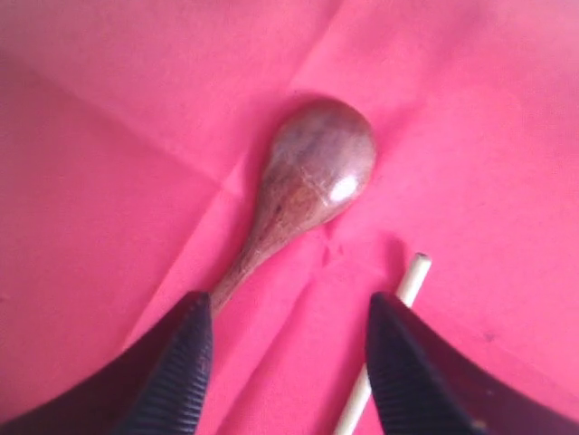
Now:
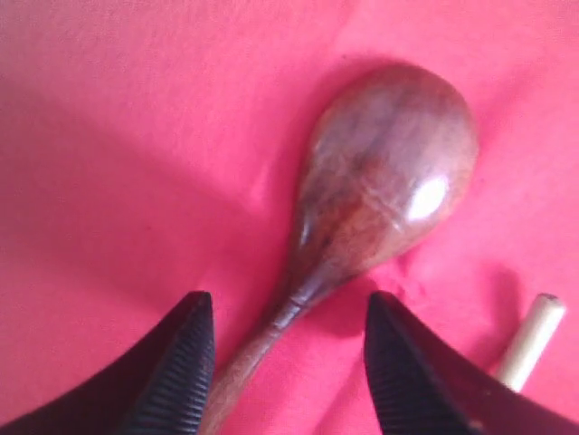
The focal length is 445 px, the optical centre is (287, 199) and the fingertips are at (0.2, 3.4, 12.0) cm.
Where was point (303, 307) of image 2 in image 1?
[262, 256]
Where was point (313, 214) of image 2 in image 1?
[270, 190]
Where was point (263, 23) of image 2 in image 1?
[244, 68]
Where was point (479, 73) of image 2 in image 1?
[379, 108]
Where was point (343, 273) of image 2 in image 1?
[288, 231]
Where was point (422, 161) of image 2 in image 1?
[340, 159]
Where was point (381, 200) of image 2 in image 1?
[314, 182]
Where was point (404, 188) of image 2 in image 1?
[328, 176]
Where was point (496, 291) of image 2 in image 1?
[388, 251]
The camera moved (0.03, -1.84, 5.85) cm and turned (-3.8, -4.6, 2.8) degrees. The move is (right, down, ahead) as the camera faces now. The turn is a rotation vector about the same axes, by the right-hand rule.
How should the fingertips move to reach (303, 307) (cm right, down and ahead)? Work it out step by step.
Same point in image 1: (262, 256)
Lens distortion: small
With the camera's turn undone = (262, 256) rotated by (3.8, 4.6, -2.8) degrees = (300, 226)
Parallax in y = 226 - 307 = -81 px
Pixels from centre = 226 - 199 = 27 px
Depth = (focal length · move down - pixels from centre · move ahead) / parallax = (445 · (-1.84) - 27 · 5.85) / (-81) = (-818.8 - 157.95) / (-81) = -976.75 / (-81) = 12.1 cm
Right of the camera = (x - centre x) · depth / focal length = (303 - 287) · 12.1 / 445 = 0.4 cm
Down from the camera = (y - centre y) · depth / focal length = (307 - 199) · 12.1 / 445 = 2.9 cm
Offset = (right, down, depth) - fingertips = (0.4, 2.9, 12.1) - (0.2, 3.4, 12.0) = (0.2, -0.5, 0.1) cm
Between the fingers? yes
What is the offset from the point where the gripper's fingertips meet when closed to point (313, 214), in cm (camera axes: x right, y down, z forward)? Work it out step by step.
Same point in image 1: (270, 190)
Lens distortion: small
With the camera's turn undone = (270, 190) rotated by (3.8, 4.6, -2.8) degrees = (305, 160)
Parallax in y = 160 - 214 = -54 px
Pixels from centre = 160 - 199 = -39 px
Depth = (focal length · move down - pixels from centre · move ahead) / parallax = (445 · (-1.84) - (-39) · 5.85) / (-54) = (-818.8 - (-228.15)) / (-54) = -590.65 / (-54) = 10.9 cm
Right of the camera = (x - centre x) · depth / focal length = (313 - 287) · 10.9 / 445 = 0.6 cm
Down from the camera = (y - centre y) · depth / focal length = (214 - 199) · 10.9 / 445 = 0.4 cm
Offset = (right, down, depth) - fingertips = (0.6, 0.4, 10.9) - (0.2, 3.4, 12.0) = (0.4, -3.0, -1.1) cm
Between the fingers? no
